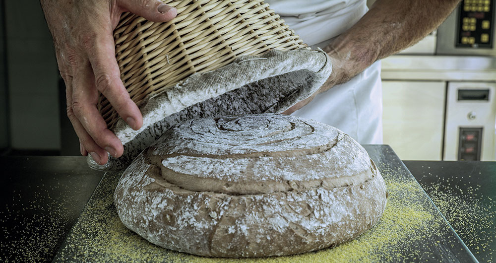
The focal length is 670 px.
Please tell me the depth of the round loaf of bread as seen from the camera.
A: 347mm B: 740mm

B

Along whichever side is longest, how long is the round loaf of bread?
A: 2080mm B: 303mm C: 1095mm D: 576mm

B

